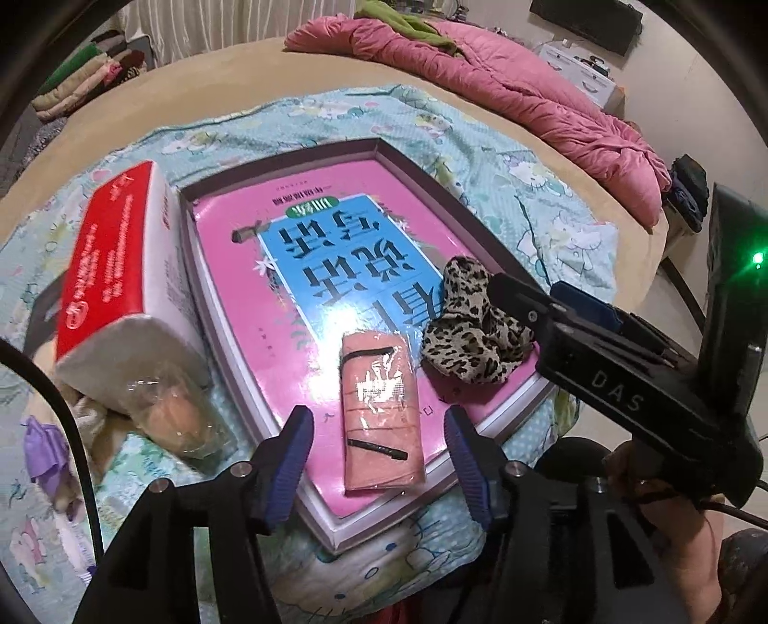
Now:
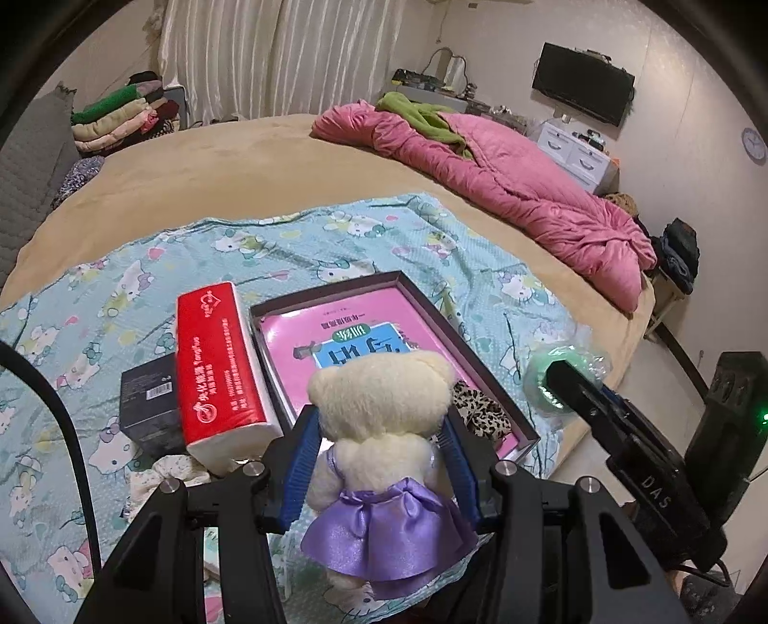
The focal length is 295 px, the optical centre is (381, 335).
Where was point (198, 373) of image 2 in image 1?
[82, 265]
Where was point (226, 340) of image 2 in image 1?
[124, 216]
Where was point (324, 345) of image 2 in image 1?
[273, 223]
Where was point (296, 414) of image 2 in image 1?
[228, 315]
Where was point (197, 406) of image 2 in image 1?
[70, 307]
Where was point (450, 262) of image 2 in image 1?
[444, 141]
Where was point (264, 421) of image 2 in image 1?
[141, 313]
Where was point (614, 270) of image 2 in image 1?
[633, 176]
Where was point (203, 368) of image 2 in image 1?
[89, 258]
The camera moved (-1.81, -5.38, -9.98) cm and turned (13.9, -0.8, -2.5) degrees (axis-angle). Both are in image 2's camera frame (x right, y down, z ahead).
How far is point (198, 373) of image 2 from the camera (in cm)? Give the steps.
Match in image 1: (82, 265)
Lens distortion: too large to triangulate
Estimated depth ≈ 20.9 cm
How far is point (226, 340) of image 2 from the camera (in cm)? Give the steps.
Match in image 1: (124, 216)
Lens distortion: too large to triangulate
Estimated depth ≈ 23.6 cm
